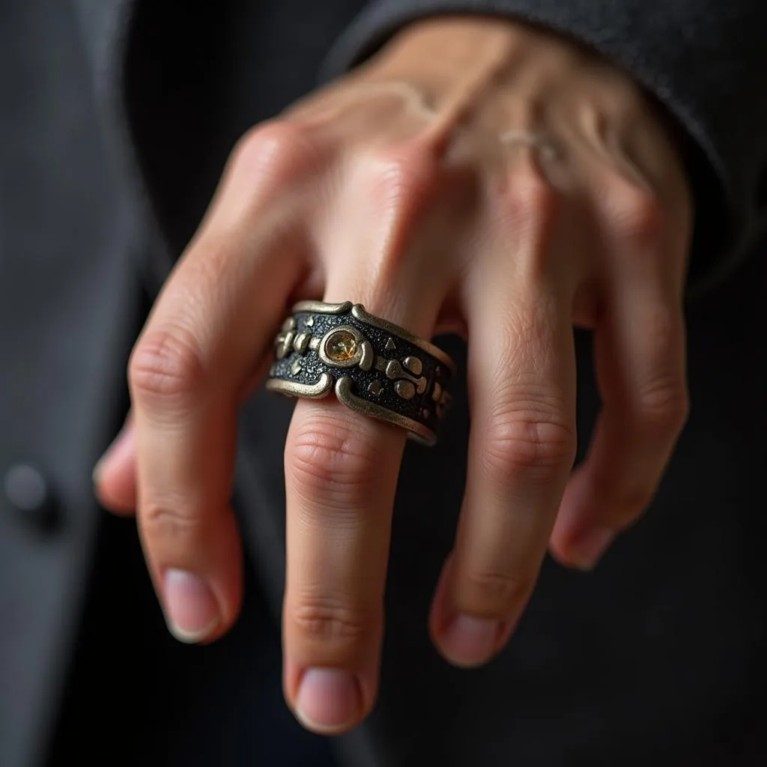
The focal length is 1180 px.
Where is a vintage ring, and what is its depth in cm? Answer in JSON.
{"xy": [362, 365], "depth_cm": 15.3}
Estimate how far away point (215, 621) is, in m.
0.178
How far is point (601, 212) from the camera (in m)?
0.173
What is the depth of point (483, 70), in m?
0.185
